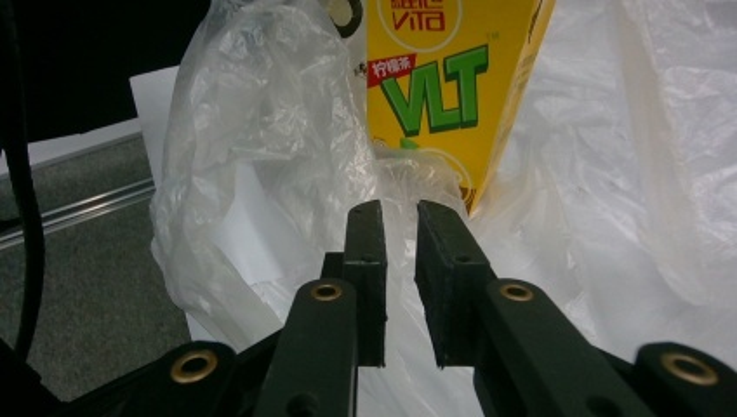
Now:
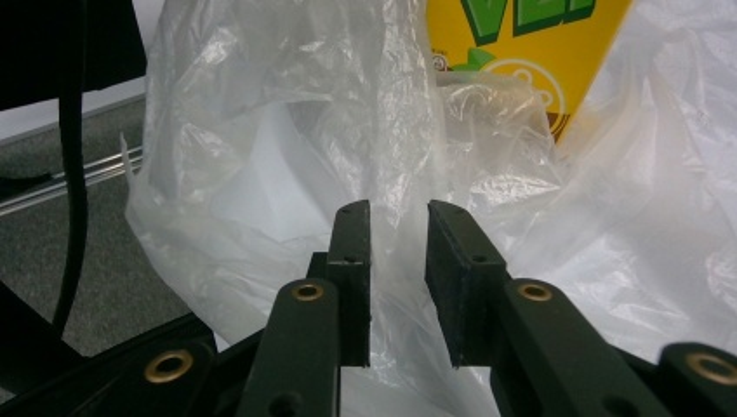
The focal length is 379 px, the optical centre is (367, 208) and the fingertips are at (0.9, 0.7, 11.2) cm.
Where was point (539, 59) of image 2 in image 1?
[449, 151]
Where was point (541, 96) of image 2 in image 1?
[454, 174]
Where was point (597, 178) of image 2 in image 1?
[499, 236]
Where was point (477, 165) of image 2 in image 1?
[408, 218]
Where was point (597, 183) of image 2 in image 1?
[499, 240]
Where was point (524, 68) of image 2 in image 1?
[440, 155]
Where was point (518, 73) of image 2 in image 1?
[436, 157]
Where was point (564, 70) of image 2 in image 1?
[466, 159]
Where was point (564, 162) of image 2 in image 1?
[474, 222]
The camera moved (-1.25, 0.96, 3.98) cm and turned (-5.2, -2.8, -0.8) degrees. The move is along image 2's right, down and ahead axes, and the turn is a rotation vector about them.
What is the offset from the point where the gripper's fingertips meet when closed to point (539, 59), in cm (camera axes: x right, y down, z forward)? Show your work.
Same point in image 1: (449, 151)
Lens distortion: small
Corrected for the turn = (449, 151) rotated by (5.2, 2.8, 0.8) degrees = (471, 116)
Shift in x = 471 - 539 = -68 px
Pixels from centre = 471 - 367 = 104 px
Depth = (focal length * move right - pixels from centre * move ahead) / shift = (379 * (-1.25) - 104 * 3.98) / (-68) = (-473.75 - 413.92) / (-68) = -887.67 / (-68) = 13.1 cm
Right of the camera = (x - centre x) * depth / focal length = (539 - 367) * 13.1 / 379 = 5.9 cm
Down from the camera = (y - centre y) * depth / focal length = (59 - 208) * 13.1 / 379 = -5.2 cm
Offset = (right, down, depth) - fingertips = (5.9, -5.2, 13.1) - (0.9, 0.7, 11.2) = (5.0, -5.9, 1.9) cm
Between the fingers? no
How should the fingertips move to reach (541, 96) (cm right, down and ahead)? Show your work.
Same point in image 1: (454, 174)
Lens distortion: small
Corrected for the turn = (454, 174) rotated by (5.2, 2.8, 0.8) degrees = (476, 140)
Shift in x = 476 - 541 = -65 px
Pixels from centre = 476 - 367 = 109 px
Depth = (focal length * move right - pixels from centre * move ahead) / shift = (379 * (-1.25) - 109 * 3.98) / (-65) = (-473.75 - 433.82) / (-65) = -907.57 / (-65) = 14.0 cm
Right of the camera = (x - centre x) * depth / focal length = (541 - 367) * 14.0 / 379 = 6.4 cm
Down from the camera = (y - centre y) * depth / focal length = (96 - 208) * 14.0 / 379 = -4.1 cm
Offset = (right, down, depth) - fingertips = (6.4, -4.1, 14.0) - (0.9, 0.7, 11.2) = (5.5, -4.8, 2.8) cm
Between the fingers? no
